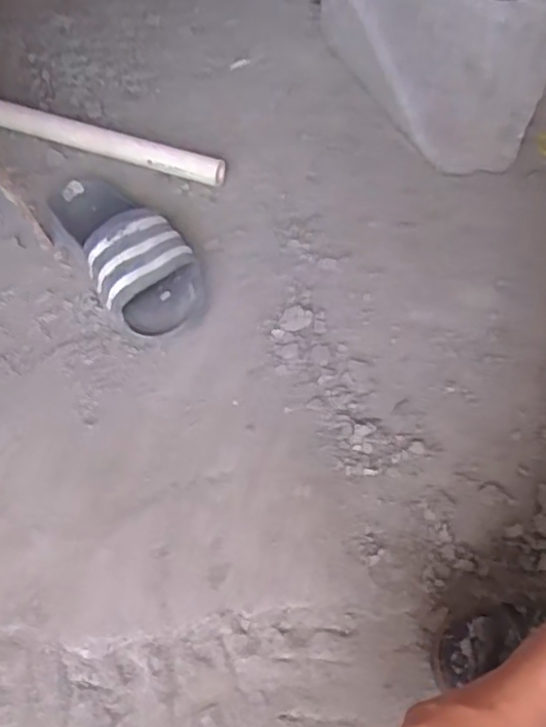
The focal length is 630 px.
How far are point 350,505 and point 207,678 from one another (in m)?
0.198

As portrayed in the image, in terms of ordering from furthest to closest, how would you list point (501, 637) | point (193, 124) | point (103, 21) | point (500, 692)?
1. point (103, 21)
2. point (193, 124)
3. point (501, 637)
4. point (500, 692)

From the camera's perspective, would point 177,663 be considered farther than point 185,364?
No

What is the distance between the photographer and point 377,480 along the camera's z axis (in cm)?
58.6

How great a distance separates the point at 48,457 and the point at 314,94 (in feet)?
2.161

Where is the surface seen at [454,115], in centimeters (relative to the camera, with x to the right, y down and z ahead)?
(22.3, -29.9, 82.9)

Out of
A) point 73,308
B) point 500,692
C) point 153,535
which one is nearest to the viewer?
point 500,692

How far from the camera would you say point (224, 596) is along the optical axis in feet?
1.691

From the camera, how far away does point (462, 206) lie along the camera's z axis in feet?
2.751

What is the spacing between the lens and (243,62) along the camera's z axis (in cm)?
100.8

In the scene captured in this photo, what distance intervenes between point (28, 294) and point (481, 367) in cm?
50.3

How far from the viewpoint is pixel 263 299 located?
2.399ft

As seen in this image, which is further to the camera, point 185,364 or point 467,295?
point 467,295

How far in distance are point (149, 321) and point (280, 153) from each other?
34.6 cm

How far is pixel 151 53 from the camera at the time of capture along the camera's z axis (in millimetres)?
1007

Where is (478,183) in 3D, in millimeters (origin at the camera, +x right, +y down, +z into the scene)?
(268, -229, 862)

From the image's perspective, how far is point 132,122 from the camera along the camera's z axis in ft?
2.955

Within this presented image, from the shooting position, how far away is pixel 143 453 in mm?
601

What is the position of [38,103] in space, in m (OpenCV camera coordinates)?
(-0.320, -0.348, 0.928)

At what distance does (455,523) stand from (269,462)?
182 mm

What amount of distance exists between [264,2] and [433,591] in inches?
39.09

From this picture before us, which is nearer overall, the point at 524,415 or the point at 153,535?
the point at 153,535

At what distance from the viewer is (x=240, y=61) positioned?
1009mm
